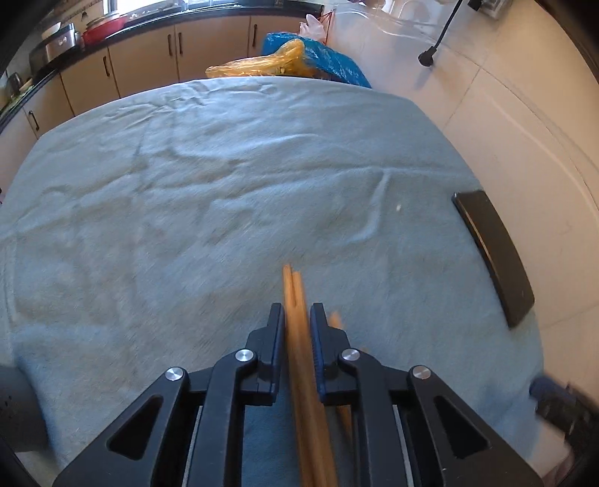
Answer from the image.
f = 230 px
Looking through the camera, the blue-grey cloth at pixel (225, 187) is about 16.1 centimeters away.
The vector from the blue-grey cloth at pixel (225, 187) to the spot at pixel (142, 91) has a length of 129.7 centimeters.
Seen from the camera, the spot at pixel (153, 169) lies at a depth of 15.8 centimeters.
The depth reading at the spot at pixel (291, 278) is 13.7 centimeters.
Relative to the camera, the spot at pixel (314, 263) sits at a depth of 14.6 centimeters.
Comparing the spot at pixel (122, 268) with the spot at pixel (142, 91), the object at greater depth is the spot at pixel (142, 91).
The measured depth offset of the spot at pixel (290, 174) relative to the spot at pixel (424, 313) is 3.3 centimeters.
